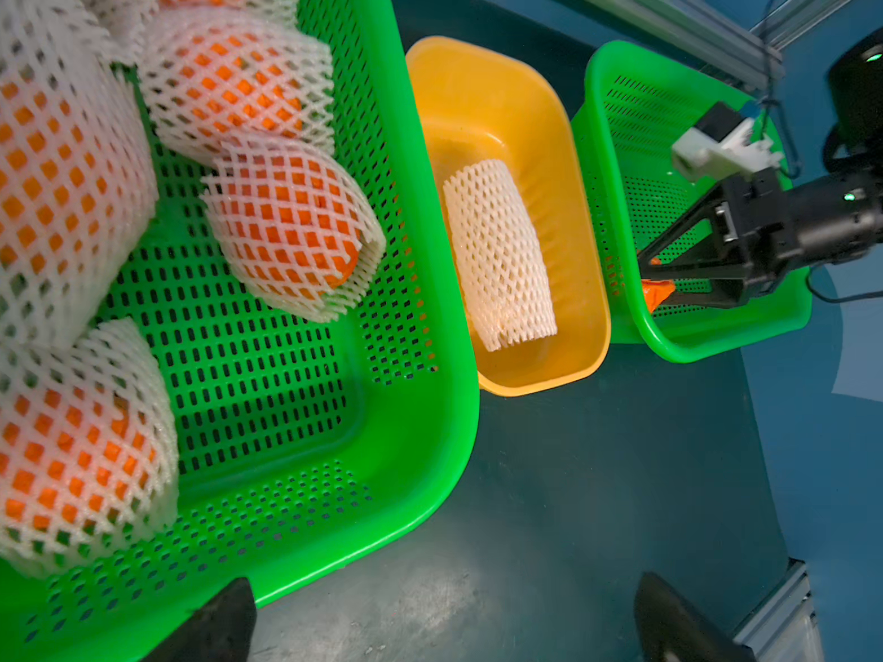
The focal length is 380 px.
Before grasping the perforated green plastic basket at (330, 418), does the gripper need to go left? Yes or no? yes
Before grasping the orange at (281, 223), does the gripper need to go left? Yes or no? yes
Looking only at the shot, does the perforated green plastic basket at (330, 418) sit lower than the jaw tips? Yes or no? no
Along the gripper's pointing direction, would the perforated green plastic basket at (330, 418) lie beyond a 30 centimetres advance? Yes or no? no
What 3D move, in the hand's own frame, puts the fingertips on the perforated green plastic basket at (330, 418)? left: 7.9 centimetres, down: 6.2 centimetres and forward: 15.0 centimetres
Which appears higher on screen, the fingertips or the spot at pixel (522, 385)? the spot at pixel (522, 385)
